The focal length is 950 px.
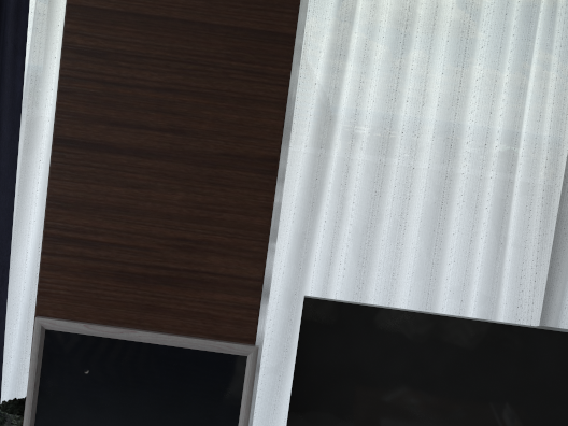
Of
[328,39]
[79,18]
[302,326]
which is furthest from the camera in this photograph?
[328,39]

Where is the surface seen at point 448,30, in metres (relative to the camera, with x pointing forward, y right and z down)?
(3.52, 0.62, -0.68)

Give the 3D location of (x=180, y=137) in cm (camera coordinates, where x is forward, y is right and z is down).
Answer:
(207, -23, -17)

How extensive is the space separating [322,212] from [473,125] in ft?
2.18

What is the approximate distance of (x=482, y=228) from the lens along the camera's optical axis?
362 centimetres

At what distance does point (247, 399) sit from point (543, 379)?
28.3 inches

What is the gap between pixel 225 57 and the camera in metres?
2.04

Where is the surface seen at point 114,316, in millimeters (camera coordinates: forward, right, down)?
(2143, -377, 231)

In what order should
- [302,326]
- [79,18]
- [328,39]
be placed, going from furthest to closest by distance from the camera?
[328,39]
[302,326]
[79,18]

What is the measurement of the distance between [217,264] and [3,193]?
1699 millimetres

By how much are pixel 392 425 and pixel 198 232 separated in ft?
2.25

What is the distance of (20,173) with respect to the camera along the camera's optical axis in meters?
3.58

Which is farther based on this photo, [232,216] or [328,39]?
[328,39]

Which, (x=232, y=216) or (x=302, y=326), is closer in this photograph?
(x=232, y=216)

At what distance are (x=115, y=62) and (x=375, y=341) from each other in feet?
2.92

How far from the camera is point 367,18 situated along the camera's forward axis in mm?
3485

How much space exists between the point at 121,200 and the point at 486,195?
1.88 metres

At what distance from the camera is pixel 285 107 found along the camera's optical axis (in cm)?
205

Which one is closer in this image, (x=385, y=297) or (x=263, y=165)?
(x=263, y=165)

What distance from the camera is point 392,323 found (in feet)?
7.46

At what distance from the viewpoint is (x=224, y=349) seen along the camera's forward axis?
6.98ft

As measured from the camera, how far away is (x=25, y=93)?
353cm

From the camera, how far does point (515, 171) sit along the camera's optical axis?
3547 millimetres
